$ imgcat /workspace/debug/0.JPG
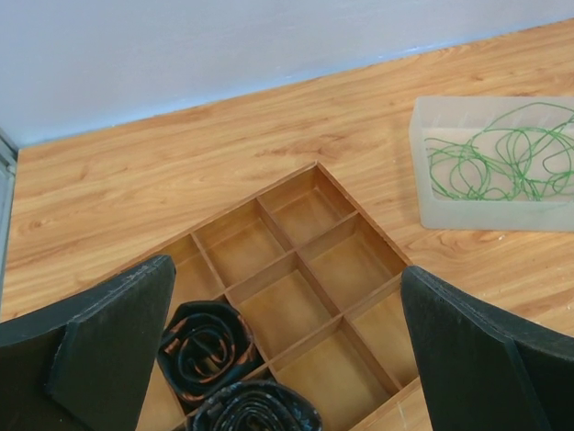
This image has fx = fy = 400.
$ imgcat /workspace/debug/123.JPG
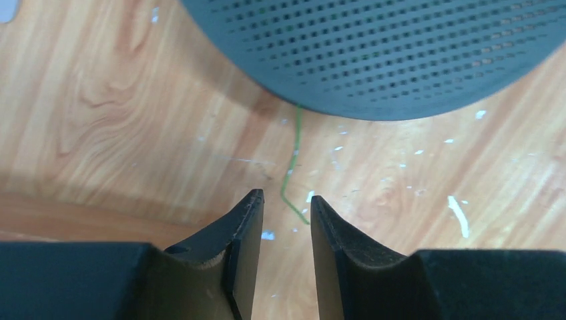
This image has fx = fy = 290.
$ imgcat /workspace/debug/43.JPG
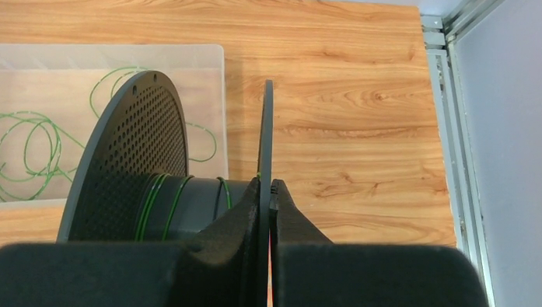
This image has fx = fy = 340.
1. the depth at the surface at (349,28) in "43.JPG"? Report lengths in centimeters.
47.8 cm.
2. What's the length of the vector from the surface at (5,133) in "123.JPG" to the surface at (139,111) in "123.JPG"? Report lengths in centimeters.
About 9.2 cm.
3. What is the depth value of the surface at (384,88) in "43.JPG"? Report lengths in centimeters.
46.1 cm.
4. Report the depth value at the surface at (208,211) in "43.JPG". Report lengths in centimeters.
Maybe 17.3 cm.
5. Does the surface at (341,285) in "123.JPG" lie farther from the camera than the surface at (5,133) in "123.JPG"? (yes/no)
No
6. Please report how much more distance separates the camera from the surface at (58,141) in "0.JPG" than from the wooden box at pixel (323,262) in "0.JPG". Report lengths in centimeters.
Something like 13.9 cm.
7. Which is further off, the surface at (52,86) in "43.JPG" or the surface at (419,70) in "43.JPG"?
The surface at (419,70) in "43.JPG".
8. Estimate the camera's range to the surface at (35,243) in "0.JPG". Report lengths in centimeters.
Estimated at 49.6 cm.
